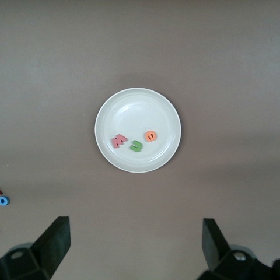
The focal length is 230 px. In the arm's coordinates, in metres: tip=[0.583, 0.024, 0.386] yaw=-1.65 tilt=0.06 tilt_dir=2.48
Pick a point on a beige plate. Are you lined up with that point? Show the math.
Beige plate: pixel (137, 107)
Spot straight below the gripper: (151, 140)
Offset right in the image: about -0.033 m
Offset up in the image: about 0.077 m
Image right, in the arm's axes = (cos(yaw), sin(yaw)) = (cos(-1.65), sin(-1.65)) = (-0.079, -0.997)
Image up, in the arm's axes = (-sin(yaw), cos(yaw)) = (0.997, -0.079)
Move = offset right * image right + offset up * image up = -0.033 * (-0.079, -0.997) + 0.077 * (0.997, -0.079) = (0.079, 0.027) m
New position = tip + move = (0.583, 0.024) + (0.079, 0.027) = (0.662, 0.051) m
Length of the move = sqrt(0.079^2 + 0.027^2) = 0.083 m
Lined up (within 0.02 m)? 0.083 >= 0.02, so no
